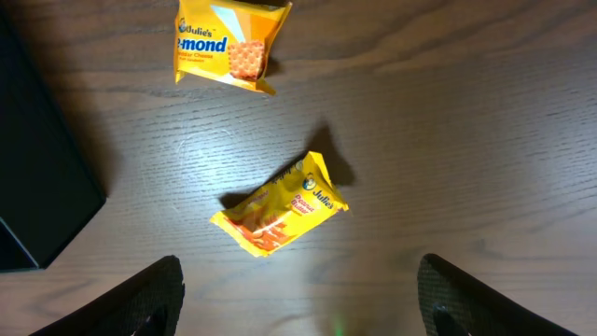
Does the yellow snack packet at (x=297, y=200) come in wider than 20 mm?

Yes.

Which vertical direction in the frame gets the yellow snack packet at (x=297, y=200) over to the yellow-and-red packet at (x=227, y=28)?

Up.

